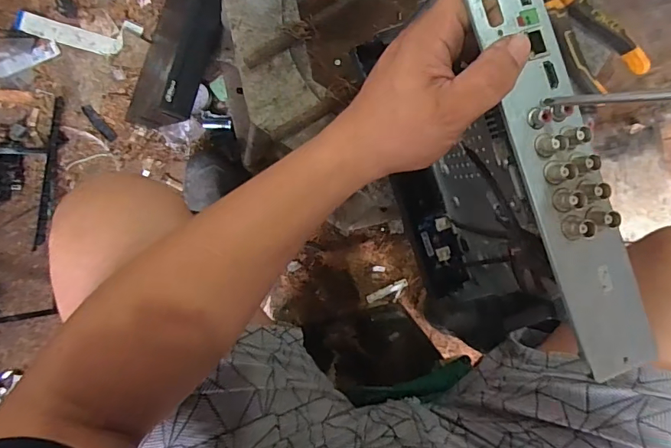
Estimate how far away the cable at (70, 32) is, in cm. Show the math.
Edges: (14, 21), (141, 34)
True span ≈ 22.5 cm
Apparent span = √((141 − 14)² + (34 − 21)²) = 128 px
Focal length ≈ 440 px
Depth = focal length × true span ÷ apparent span = 440 × 22.5 ÷ 128 = 77.3 cm
